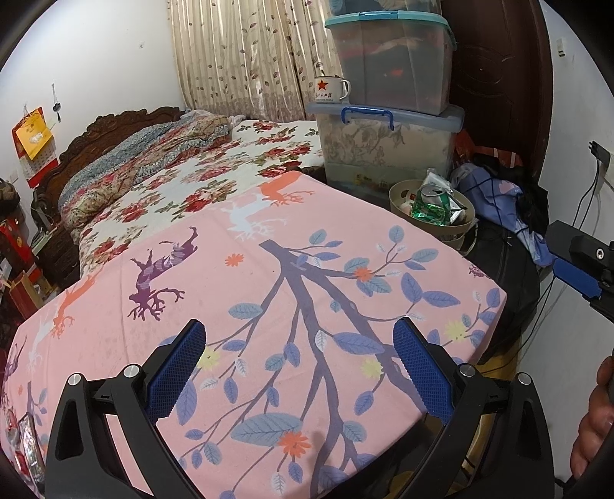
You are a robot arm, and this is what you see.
**Give the pixel coordinates of the pink tablecloth.**
(269,292)

**Is point (168,201) at a shallower depth than point (483,305)? (yes/no)**
no

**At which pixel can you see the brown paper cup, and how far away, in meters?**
This image doesn't seem to have a brown paper cup in it.

